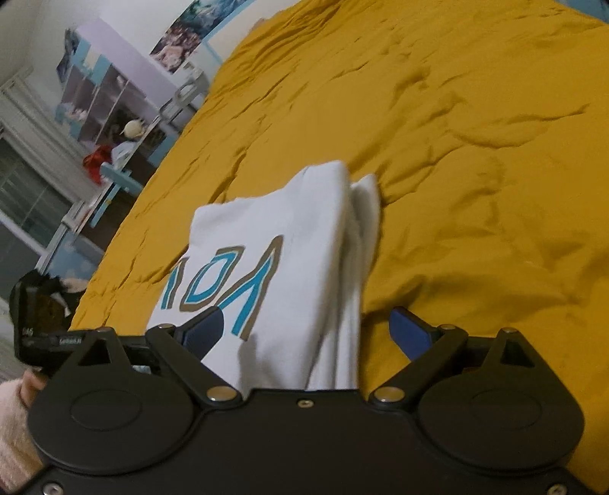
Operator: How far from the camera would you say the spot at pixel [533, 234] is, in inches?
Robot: 4.2 in.
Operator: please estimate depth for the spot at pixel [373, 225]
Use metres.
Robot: 0.181 m.
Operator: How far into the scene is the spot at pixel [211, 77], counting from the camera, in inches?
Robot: 63.8 in.
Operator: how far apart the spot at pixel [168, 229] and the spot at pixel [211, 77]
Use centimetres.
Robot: 164.1 cm.
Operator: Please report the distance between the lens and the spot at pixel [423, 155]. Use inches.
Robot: 7.5 in.
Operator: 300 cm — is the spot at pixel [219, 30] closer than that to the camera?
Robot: Yes.
